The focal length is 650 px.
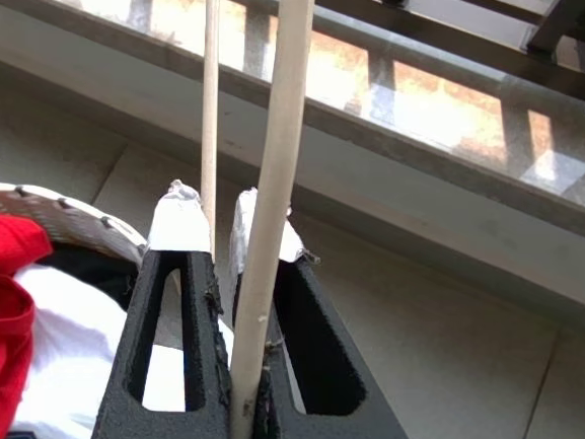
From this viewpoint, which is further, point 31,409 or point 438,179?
point 438,179

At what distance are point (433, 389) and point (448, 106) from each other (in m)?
0.353

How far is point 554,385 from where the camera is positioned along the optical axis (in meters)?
0.818

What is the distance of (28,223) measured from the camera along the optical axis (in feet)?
1.512

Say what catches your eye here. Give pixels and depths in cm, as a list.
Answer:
- basket (80,218): 49.0 cm

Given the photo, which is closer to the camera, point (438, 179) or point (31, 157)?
point (438, 179)

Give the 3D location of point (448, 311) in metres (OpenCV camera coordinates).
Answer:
(0.180, 0.110, 0.836)

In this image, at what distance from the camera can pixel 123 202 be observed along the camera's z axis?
0.847 meters

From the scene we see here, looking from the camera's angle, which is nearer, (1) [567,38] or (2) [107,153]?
(1) [567,38]

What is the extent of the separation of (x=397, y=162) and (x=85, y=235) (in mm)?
303

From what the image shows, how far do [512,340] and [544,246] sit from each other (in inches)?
6.96

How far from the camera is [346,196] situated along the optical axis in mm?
775

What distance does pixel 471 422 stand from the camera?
79.7cm

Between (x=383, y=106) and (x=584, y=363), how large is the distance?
1.383 feet

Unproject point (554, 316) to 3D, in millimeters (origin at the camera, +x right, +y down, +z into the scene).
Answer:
(294, 113, 833)

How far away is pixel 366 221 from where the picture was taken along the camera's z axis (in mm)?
816

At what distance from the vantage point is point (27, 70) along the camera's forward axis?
82.0 cm

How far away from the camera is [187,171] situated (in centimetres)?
88.4
